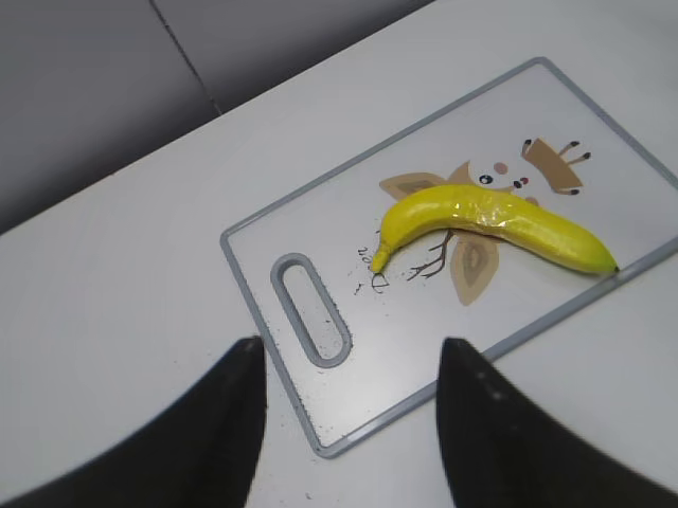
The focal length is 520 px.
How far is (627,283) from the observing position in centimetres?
40.6

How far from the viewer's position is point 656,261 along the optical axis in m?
0.407

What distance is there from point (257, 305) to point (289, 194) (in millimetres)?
116

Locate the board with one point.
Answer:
[408, 344]

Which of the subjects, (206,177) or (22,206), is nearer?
(206,177)

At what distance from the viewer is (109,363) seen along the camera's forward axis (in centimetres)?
49.9

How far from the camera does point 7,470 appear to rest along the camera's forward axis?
48.3cm

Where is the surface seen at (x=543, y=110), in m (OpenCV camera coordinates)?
(0.188, -0.118, 0.484)

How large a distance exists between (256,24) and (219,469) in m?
0.537

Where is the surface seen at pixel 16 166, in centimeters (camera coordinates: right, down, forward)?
(-34.6, -7.6, 56.0)

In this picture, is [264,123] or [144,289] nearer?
[144,289]

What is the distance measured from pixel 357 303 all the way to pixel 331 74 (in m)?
0.265

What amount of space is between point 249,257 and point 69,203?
24.6 cm

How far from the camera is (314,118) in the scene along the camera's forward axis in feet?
1.817

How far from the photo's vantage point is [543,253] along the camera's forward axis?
41.1cm

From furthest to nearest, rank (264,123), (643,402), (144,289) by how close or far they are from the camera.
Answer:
(264,123)
(144,289)
(643,402)

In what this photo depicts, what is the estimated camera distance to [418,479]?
0.390 m

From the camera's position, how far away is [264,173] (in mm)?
541
